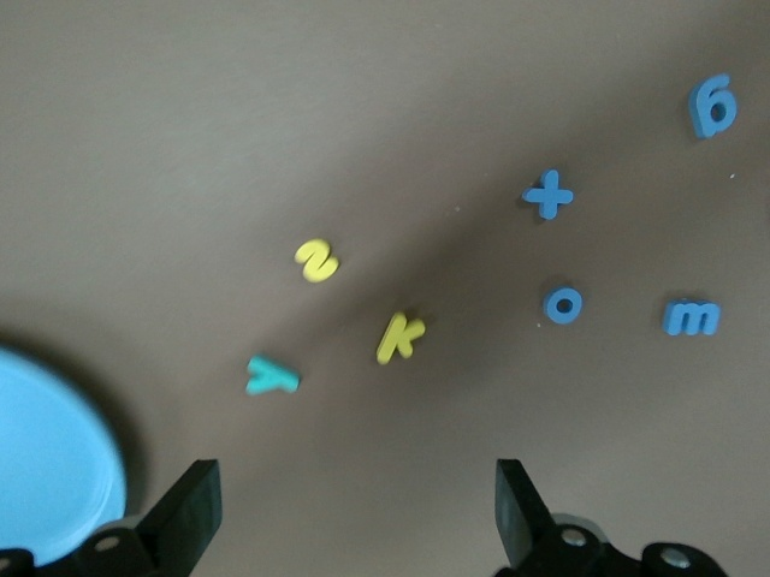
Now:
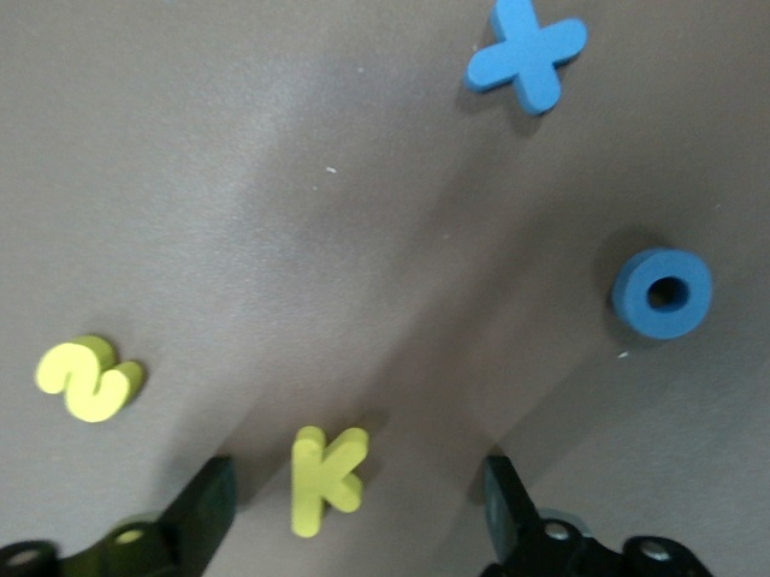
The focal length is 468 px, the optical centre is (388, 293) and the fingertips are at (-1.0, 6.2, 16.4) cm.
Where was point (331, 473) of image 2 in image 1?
[405, 337]
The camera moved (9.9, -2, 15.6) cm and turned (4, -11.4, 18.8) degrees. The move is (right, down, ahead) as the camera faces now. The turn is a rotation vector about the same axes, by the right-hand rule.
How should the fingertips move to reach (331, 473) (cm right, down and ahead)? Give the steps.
Match in image 1: (405, 337)
Lens distortion: small
With the camera's turn undone = (405, 337) rotated by (-4, 11.4, -18.8) degrees = (519, 348)
Parallax in x = 519 − 331 = 188 px
Pixels from centre = 519 − 388 = 131 px
Depth = (focal length × move right − pixels from centre × move ahead) ÷ parallax = (468 × 9.9 − 131 × 15.6) ÷ 188 = (4633.2 − 2043.6) ÷ 188 = 2589.6 ÷ 188 = 13.8 cm
Right of the camera = (x − centre x) × depth ÷ focal length = (331 − 388) × 13.8 ÷ 468 = -1.7 cm
Down from the camera = (y − centre y) × depth ÷ focal length = (473 − 293) × 13.8 ÷ 468 = 5.3 cm
From the fingertips = (right, down, depth) − fingertips = (-1.7, 5.3, 13.8) − (-1.0, 6.2, 16.4) = (-0.7, -0.9, -2.6) cm
Between the fingers? maybe
